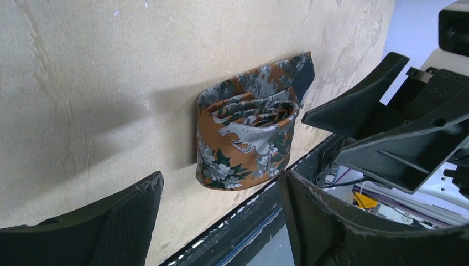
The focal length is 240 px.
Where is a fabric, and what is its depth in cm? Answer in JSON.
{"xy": [249, 105], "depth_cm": 22.3}
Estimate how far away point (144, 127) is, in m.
0.17
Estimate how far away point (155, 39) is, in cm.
15.7
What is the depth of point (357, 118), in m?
0.26
